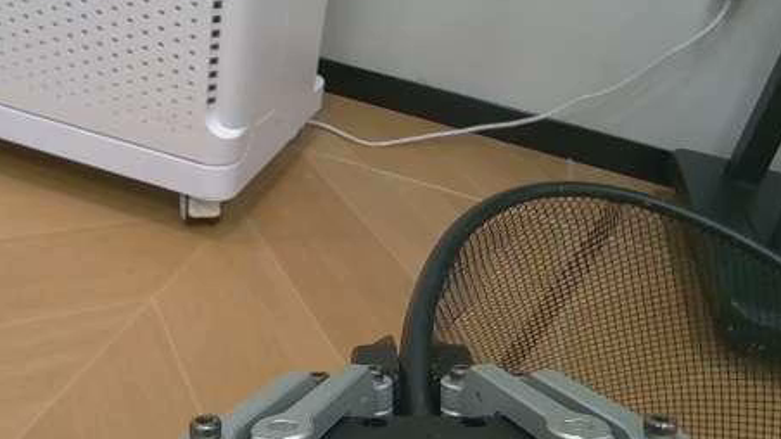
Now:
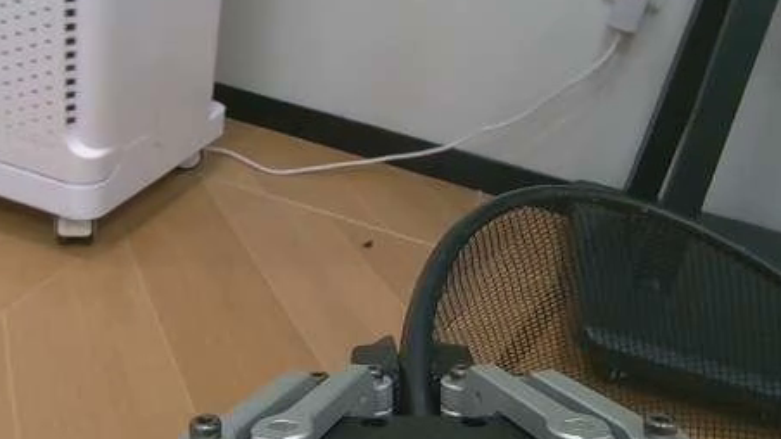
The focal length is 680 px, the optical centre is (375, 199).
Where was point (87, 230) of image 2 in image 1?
[215, 211]
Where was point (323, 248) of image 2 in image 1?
[439, 223]
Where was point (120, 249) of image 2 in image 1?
[244, 228]
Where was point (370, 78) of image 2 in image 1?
[462, 47]
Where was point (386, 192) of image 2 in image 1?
[483, 164]
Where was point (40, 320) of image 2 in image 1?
[191, 304]
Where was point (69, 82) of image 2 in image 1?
[213, 62]
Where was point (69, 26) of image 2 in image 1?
[217, 6]
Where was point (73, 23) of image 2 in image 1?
[221, 2]
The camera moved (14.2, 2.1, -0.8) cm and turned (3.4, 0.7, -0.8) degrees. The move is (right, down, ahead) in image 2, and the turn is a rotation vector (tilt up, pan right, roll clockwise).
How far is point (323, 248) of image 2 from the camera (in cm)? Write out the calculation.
Same point in image 1: (439, 223)
Lens distortion: small
Corrected for the turn = (439, 223) rotated by (-3.4, -0.7, 0.8) degrees = (430, 264)
Parallax in x = 430 - 323 = 107 px
Pixels from centre = 430 - 375 = 55 px
Depth = (focal length · move right - pixels from centre · move ahead) / parallax = (680 · 14.2 - 55 · (-0.8)) / 107 = (9656 - (-44)) / 107 = 9700 / 107 = 90.7 cm
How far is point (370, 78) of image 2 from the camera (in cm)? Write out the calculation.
Same point in image 1: (462, 47)
Lens distortion: small
Corrected for the turn = (462, 47) rotated by (-3.4, -0.7, 0.8) degrees = (454, 90)
Parallax in x = 454 - 370 = 84 px
Pixels from centre = 454 - 375 = 79 px
Depth = (focal length · move right - pixels from centre · move ahead) / parallax = (680 · 14.2 - 79 · (-0.8)) / 84 = (9656 - (-63.2)) / 84 = 9719.2 / 84 = 115.7 cm
